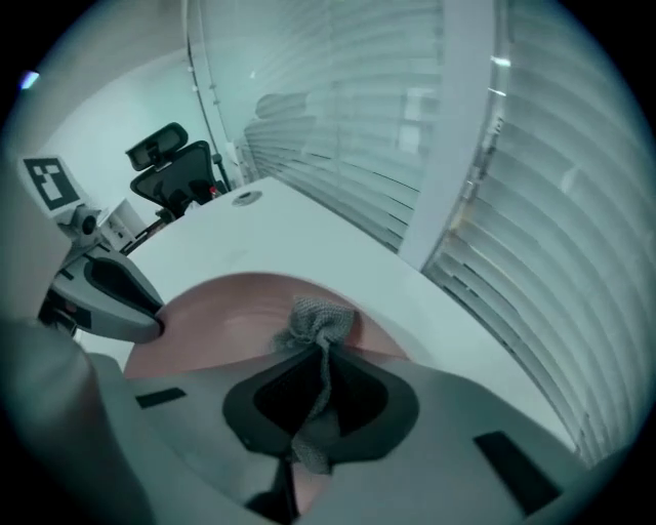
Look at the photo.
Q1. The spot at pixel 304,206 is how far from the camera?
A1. 9.5 inches

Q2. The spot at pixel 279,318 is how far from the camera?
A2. 5.0 inches

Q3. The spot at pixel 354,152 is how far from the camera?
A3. 6.9 inches

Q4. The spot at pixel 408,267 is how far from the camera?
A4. 6.2 inches

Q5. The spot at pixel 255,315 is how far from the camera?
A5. 5.1 inches

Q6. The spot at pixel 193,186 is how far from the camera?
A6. 29.5 inches

